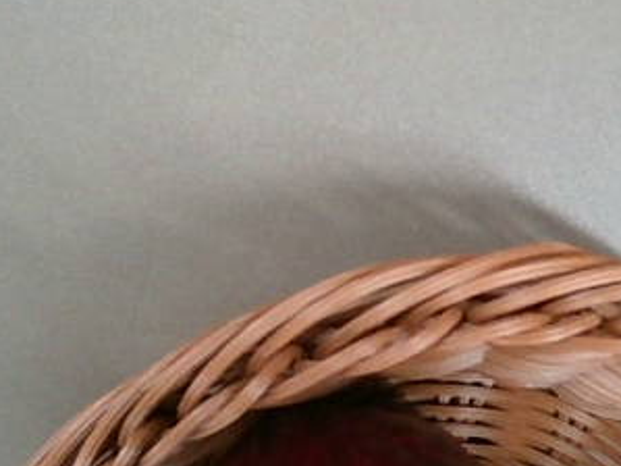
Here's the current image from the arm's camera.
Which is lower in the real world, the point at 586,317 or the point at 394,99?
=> the point at 394,99
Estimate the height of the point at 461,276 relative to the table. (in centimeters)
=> 6.8 centimeters
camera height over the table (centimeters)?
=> 19.9 centimeters
